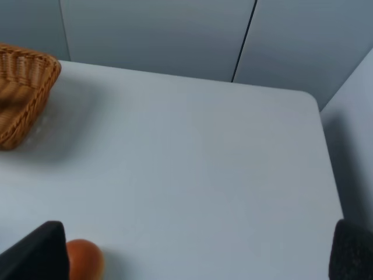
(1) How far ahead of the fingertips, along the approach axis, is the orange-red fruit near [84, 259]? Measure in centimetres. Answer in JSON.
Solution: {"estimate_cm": 24.2}
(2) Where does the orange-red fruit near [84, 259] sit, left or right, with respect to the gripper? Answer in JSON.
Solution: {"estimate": "left"}
